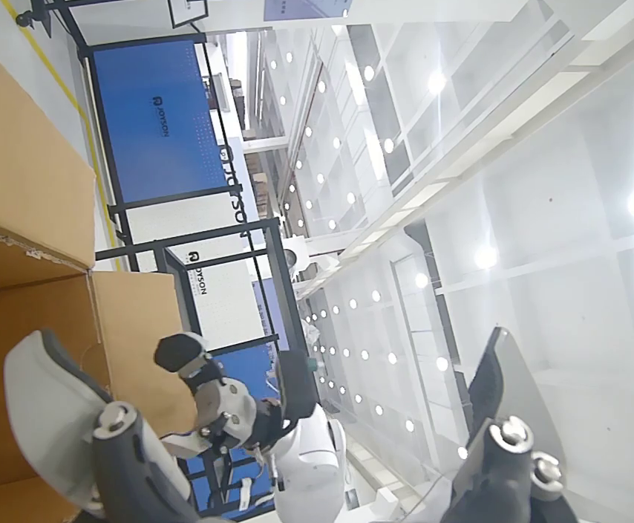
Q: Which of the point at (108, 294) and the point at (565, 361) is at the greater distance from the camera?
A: The point at (565, 361)
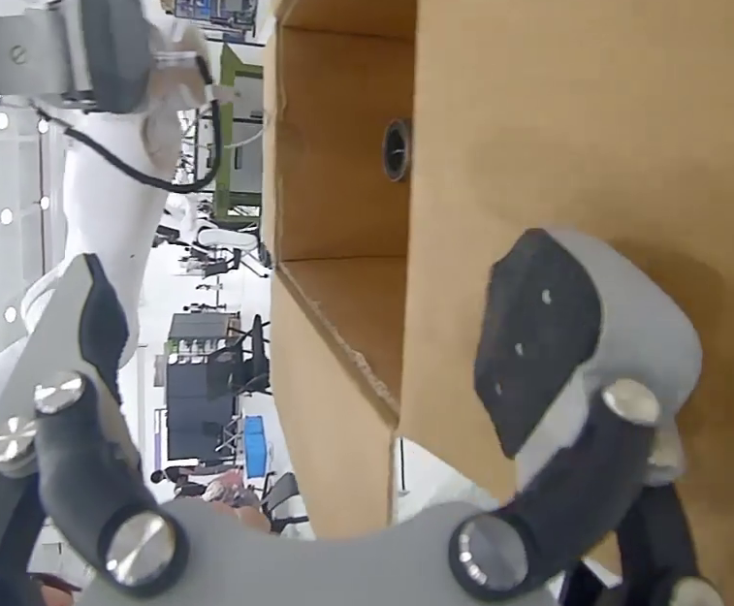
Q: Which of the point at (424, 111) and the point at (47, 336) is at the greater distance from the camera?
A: The point at (424, 111)
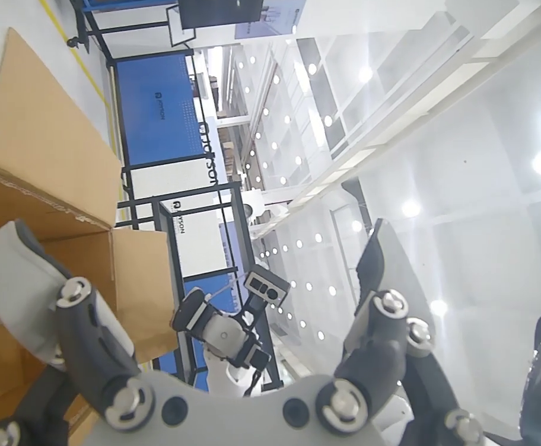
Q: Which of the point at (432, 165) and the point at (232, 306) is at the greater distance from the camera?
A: The point at (432, 165)
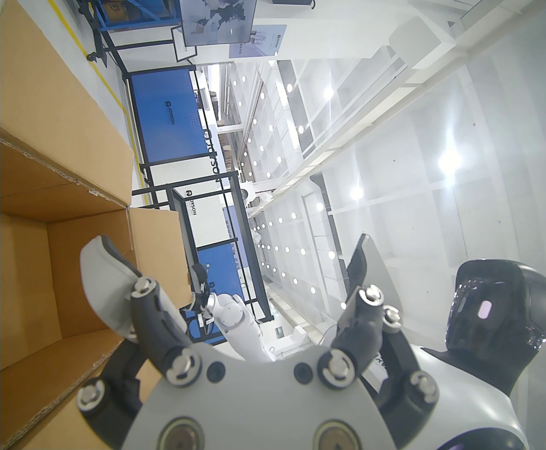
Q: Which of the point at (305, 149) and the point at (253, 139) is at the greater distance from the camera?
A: The point at (253, 139)
